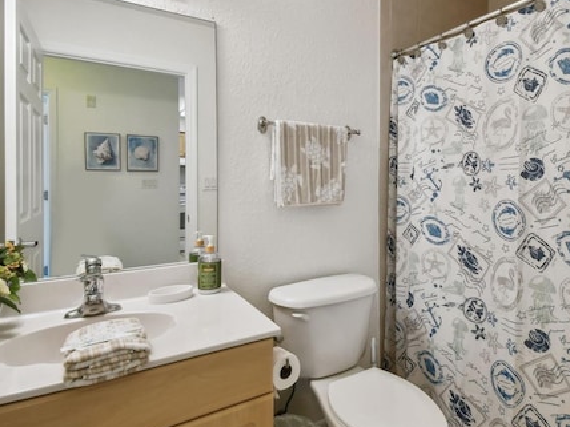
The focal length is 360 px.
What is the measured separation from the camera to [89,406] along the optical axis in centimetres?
87

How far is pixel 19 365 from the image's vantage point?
1.06 m

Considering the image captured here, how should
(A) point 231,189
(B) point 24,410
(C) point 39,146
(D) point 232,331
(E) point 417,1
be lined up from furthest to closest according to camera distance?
1. (E) point 417,1
2. (A) point 231,189
3. (C) point 39,146
4. (D) point 232,331
5. (B) point 24,410

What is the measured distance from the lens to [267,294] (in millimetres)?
1564

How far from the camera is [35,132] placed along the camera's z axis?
1.23 meters

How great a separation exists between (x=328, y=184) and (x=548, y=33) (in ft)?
3.23

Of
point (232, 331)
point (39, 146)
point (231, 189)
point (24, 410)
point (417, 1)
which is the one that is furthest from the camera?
point (417, 1)

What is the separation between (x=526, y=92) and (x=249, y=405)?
4.41ft

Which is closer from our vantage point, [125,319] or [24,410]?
[24,410]

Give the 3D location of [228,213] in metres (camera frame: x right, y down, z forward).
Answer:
(-0.21, -0.01, 1.48)

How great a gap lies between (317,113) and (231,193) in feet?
1.71

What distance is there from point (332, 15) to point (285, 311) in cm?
130

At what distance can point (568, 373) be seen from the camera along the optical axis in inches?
45.1

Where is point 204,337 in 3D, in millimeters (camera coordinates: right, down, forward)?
(-196, 313, 1005)

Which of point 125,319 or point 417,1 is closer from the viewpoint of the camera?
point 125,319

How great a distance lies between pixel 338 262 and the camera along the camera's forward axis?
170cm

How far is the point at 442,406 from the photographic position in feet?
5.21

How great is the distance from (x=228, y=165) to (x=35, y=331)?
76 cm

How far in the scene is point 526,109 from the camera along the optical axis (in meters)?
1.18

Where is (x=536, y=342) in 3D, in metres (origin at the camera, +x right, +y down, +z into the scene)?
(0.90, 0.46, 1.22)

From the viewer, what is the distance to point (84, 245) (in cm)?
131

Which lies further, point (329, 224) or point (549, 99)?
point (329, 224)

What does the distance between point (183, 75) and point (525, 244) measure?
139 cm
